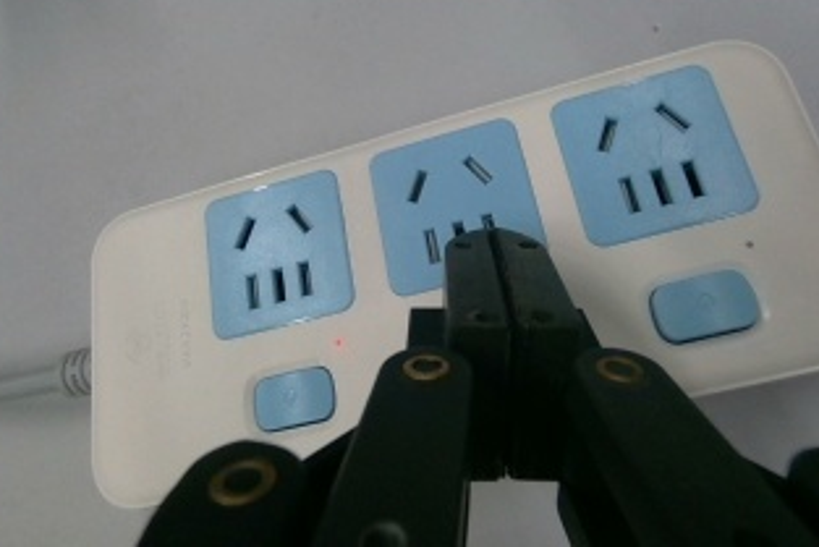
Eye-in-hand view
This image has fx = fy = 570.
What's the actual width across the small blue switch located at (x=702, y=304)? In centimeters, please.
1.1 cm

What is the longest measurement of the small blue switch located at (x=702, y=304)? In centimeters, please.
1.8 cm

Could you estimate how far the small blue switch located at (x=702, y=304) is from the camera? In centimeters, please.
10.7 cm

